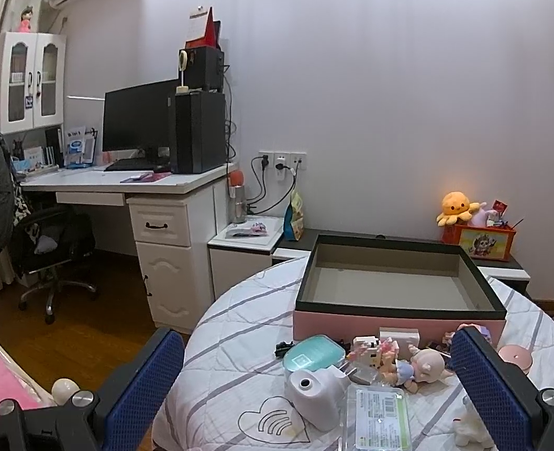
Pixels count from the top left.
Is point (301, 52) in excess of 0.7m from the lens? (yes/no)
yes
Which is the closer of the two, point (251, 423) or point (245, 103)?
point (251, 423)
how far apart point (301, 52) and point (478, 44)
0.90m
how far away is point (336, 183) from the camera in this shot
1.60m
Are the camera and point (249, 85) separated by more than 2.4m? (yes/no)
no
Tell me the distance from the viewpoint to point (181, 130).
1.36m
